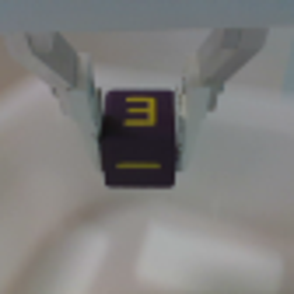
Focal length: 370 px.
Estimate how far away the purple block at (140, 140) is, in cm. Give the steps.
Real size ≈ 3.2 cm
Opposite edges: (103, 140), (173, 140)
Size in the image = 173 − 103 = 70 px
Depth = focal length × real size ÷ size in the image = 370 × 3.2 ÷ 70 = 16.9 cm
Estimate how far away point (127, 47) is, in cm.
30.6
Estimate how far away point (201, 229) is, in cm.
25.0
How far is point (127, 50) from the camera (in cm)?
30.6
